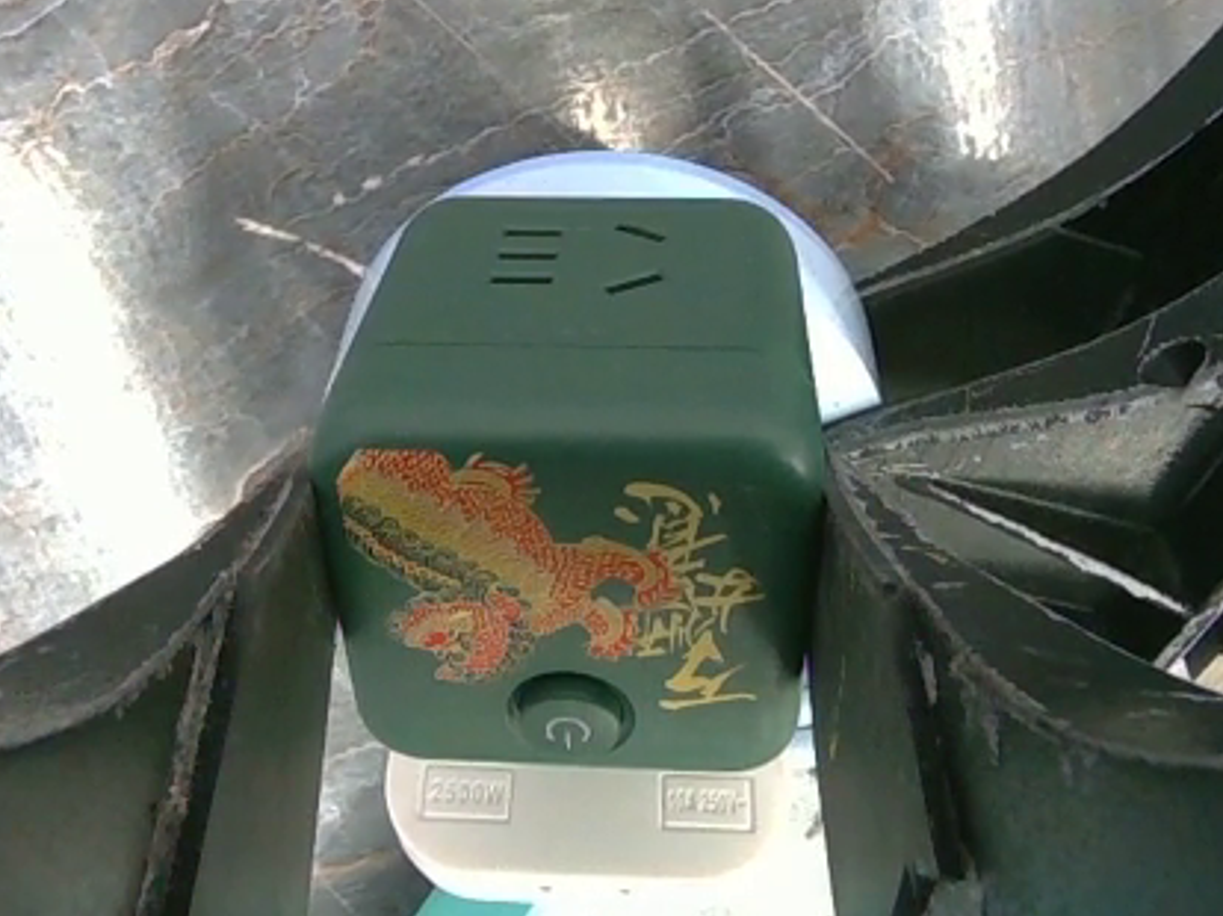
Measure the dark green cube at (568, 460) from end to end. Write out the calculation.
Actual size ≈ 7.3 cm
Edges: (563, 761), (573, 200)
Apparent size = sqrt((573 - 563)^2 + (761 - 200)^2) = 561 px
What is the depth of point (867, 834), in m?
0.103
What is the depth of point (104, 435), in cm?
22.6
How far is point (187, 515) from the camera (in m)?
0.235
